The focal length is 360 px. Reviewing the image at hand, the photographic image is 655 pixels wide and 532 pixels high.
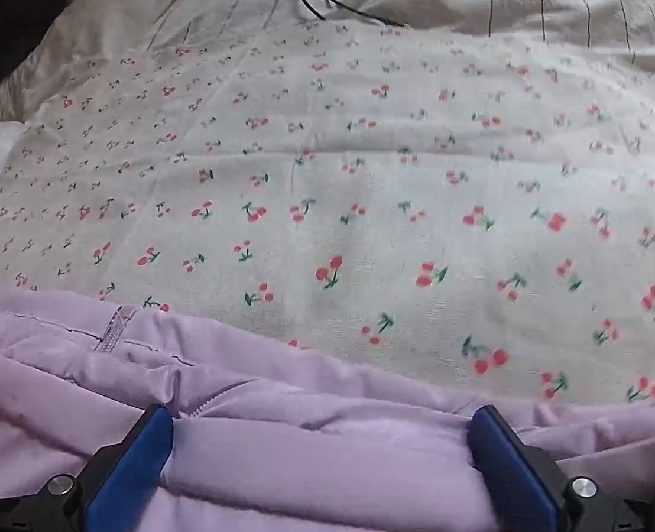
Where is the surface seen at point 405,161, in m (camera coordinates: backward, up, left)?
(-0.161, 0.049, -0.035)

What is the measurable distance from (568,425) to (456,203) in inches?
3.83

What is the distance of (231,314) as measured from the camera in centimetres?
14.0

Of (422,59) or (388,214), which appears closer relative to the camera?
(388,214)

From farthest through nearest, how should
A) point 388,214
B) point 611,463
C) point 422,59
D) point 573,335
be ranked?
point 422,59
point 388,214
point 573,335
point 611,463

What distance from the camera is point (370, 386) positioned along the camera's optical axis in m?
0.108

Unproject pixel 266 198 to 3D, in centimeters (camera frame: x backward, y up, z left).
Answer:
(-17.1, 3.2, 2.9)

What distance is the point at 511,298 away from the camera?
12.1 centimetres

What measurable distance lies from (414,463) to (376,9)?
0.319m

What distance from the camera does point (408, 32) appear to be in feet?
0.738

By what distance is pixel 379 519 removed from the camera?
74 mm

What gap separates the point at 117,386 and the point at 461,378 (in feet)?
0.386

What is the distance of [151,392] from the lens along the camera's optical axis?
104 millimetres

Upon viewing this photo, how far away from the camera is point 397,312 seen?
0.128 m

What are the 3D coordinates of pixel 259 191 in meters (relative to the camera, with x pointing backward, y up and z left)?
(-0.174, 0.037, 0.033)

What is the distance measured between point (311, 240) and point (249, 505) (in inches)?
4.10

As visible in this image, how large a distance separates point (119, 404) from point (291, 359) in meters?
0.060

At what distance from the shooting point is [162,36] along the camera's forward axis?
0.982ft

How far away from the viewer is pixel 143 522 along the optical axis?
0.071 m

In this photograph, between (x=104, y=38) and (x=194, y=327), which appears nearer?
(x=194, y=327)

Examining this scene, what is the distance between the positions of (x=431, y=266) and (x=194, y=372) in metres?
0.093

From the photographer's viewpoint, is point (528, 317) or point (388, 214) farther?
point (388, 214)

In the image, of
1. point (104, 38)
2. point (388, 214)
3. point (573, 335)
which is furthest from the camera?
point (104, 38)
